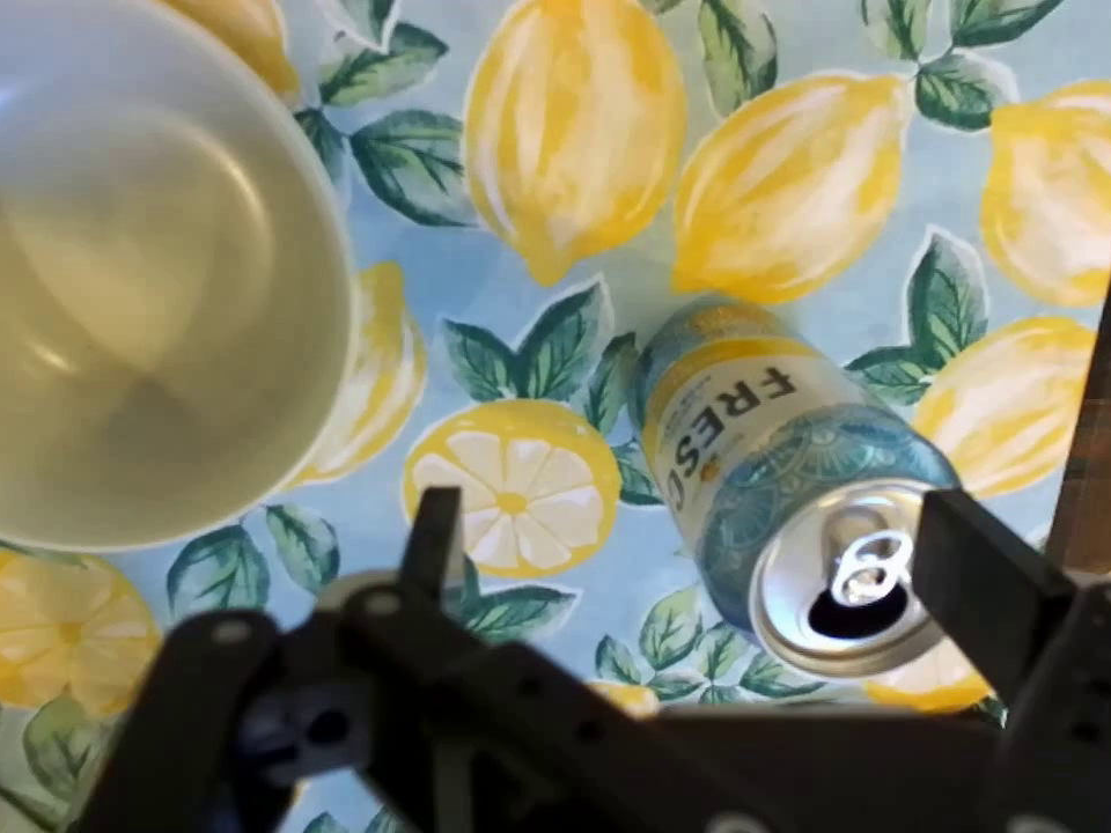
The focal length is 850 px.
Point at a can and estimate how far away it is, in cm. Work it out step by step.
Position in the image: (794, 470)
Edge pixels: (710, 595), (872, 396)
Size in the image = sqrt((872 - 710)**2 + (595 - 396)**2) = 257 px
True size ~ 6.3 cm
Depth = focal length * true size / size in the image = 850 * 6.3 / 257 = 20.8 cm
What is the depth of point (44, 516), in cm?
23.4
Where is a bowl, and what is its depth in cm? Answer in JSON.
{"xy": [74, 281], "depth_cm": 25.9}
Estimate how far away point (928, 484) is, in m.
0.19
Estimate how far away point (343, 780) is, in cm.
35.6
